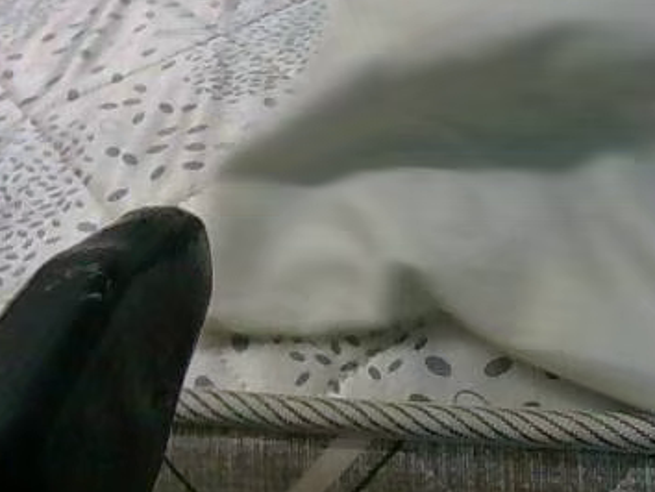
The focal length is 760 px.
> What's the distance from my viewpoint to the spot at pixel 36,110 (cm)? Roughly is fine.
Somewhere near 34 centimeters.
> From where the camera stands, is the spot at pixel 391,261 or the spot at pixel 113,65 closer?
Going with the spot at pixel 391,261.
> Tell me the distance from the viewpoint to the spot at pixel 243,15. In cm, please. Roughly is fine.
Around 38 centimeters.
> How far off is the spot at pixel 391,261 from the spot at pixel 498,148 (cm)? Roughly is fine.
roughly 5 centimeters
